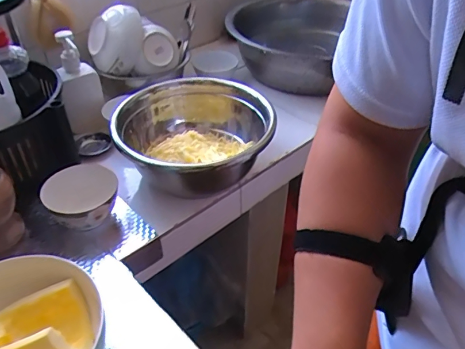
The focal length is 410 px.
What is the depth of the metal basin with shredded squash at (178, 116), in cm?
71.4
